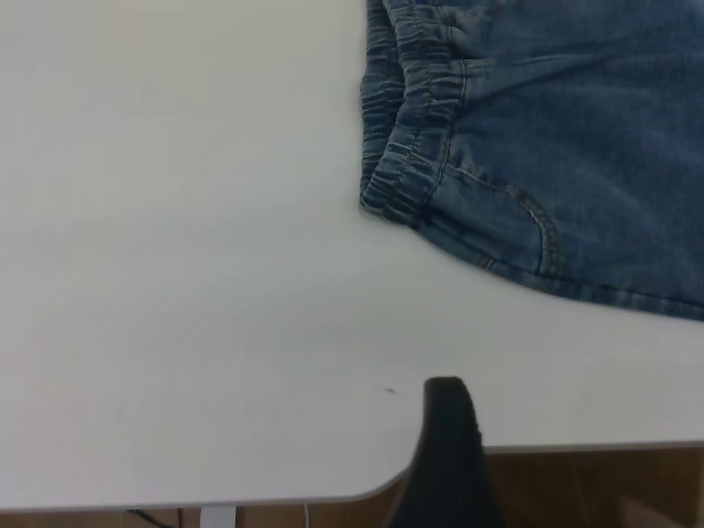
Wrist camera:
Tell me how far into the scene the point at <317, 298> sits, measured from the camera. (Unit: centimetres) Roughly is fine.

45 centimetres from the camera.

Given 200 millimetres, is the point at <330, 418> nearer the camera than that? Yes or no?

No

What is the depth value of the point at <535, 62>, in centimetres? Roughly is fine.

Somewhere near 50 centimetres.

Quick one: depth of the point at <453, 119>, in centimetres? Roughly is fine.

47 centimetres, roughly.

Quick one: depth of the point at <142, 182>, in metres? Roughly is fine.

Approximately 0.50 metres.

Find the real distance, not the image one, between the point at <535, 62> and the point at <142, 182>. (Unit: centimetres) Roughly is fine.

It comes to 30 centimetres.

